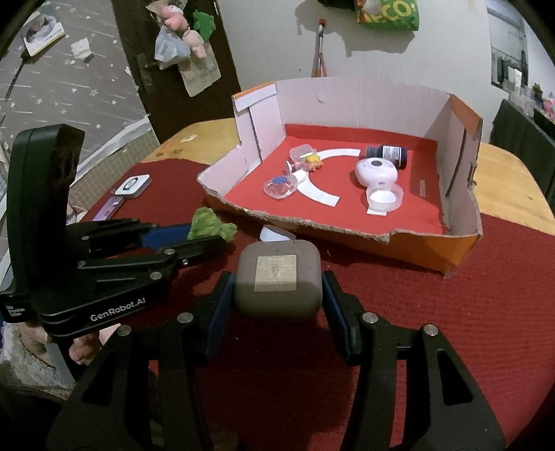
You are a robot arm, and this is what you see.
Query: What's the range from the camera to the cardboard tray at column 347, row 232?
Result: The camera is 5.3in from the cardboard tray at column 347, row 232.
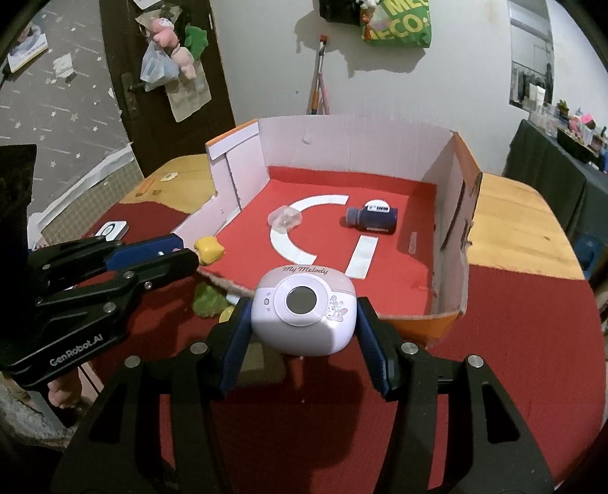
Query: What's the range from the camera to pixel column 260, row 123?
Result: The camera is 12.3in from pixel column 260, row 123.
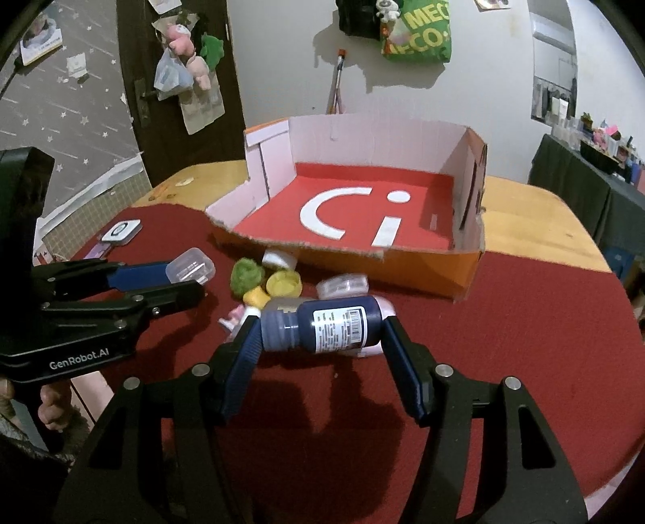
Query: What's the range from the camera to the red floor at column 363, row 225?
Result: The camera is 11.0in from the red floor at column 363, row 225.
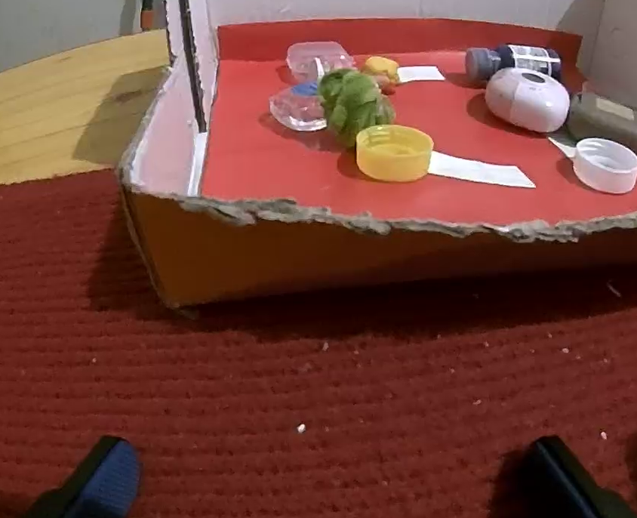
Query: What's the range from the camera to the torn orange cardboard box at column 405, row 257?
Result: The camera is 4.6in from the torn orange cardboard box at column 405, row 257.
